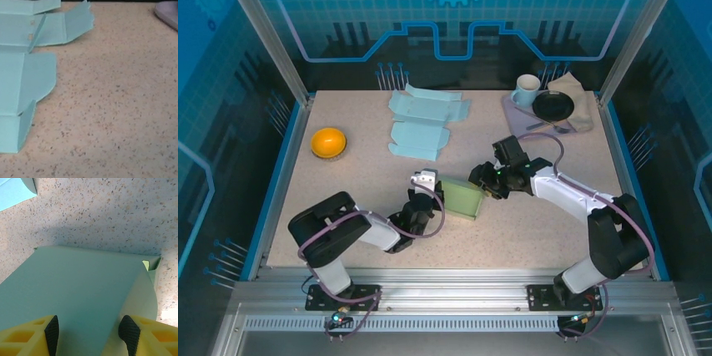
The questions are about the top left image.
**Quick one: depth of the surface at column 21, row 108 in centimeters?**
26.6

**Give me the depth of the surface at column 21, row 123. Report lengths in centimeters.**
24.9

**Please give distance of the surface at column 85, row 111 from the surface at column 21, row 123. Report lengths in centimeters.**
6.4

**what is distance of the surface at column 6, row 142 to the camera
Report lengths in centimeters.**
23.5

